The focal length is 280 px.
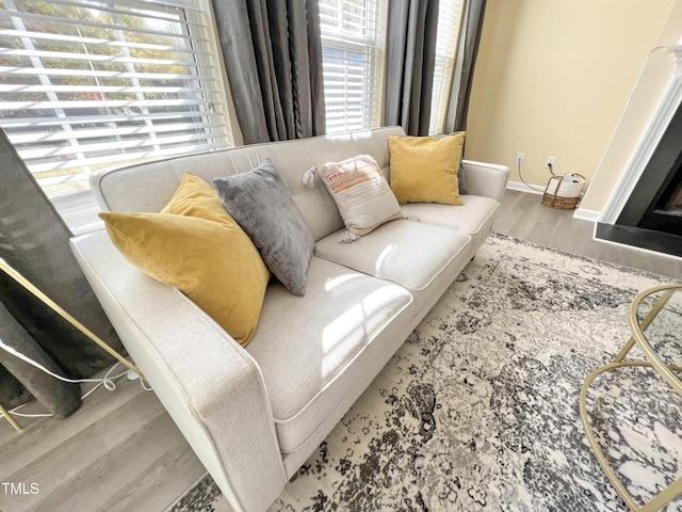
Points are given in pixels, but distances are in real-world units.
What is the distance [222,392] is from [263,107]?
52.6 inches

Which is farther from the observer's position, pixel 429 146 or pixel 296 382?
pixel 429 146

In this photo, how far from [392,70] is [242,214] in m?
1.95

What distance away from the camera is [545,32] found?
2.85m

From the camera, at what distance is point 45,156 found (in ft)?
3.31

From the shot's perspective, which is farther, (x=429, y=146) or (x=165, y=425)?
(x=429, y=146)

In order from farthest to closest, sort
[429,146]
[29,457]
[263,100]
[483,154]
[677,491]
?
1. [483,154]
2. [429,146]
3. [263,100]
4. [29,457]
5. [677,491]

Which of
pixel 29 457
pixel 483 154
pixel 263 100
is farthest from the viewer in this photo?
pixel 483 154

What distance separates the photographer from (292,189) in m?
1.40

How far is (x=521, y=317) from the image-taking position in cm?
155

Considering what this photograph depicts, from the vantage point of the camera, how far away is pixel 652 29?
93.7 inches

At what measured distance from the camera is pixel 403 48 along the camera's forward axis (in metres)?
2.09

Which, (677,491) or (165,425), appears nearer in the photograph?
(677,491)

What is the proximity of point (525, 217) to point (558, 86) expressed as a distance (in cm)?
143

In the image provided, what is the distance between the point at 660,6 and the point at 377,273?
134 inches

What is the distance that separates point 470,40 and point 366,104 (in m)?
1.46

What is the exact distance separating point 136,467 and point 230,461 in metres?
0.65

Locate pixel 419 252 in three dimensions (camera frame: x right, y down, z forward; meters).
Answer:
(0.35, -0.02, 1.28)

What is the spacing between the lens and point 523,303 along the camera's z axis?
1653 millimetres

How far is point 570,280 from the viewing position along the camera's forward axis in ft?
6.08

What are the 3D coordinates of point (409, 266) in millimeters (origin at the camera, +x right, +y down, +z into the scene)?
(288, 42, 1192)

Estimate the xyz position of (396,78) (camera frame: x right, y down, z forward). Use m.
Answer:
(0.43, -1.36, 2.18)

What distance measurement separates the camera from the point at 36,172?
1023 mm
